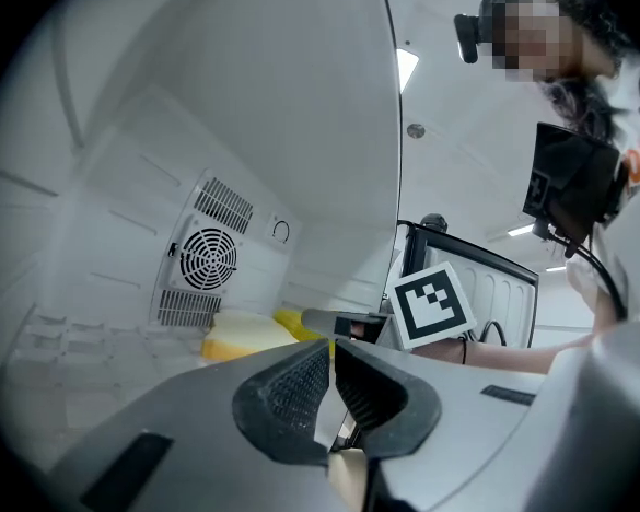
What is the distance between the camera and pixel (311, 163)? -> From where the picture was taken, pixel (311, 163) is about 17.8 centimeters away.
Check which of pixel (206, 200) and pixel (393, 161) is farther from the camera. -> Seen from the camera, of pixel (206, 200) and pixel (393, 161) the further one is pixel (206, 200).
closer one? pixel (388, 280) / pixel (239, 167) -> Between pixel (388, 280) and pixel (239, 167), the one closer to the camera is pixel (239, 167).
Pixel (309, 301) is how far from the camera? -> In camera coordinates, pixel (309, 301) has a depth of 31.3 centimeters.
